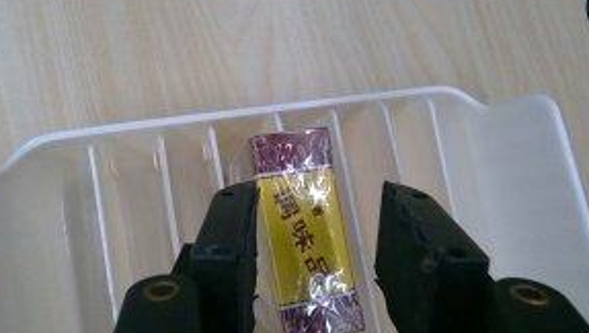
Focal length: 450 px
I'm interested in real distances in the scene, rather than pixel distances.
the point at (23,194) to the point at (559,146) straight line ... 25.0 centimetres
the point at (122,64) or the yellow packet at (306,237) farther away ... the point at (122,64)
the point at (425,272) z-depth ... 7.6 centimetres
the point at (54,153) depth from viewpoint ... 21.0 centimetres
